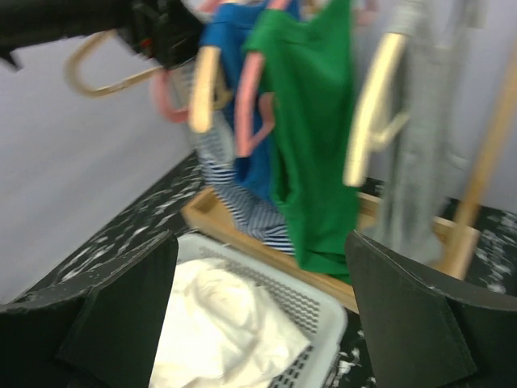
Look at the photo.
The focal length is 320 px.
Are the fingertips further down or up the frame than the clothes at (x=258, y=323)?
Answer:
up
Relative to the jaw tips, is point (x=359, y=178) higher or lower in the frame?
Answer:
higher
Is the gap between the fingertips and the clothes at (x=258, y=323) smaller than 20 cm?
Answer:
no
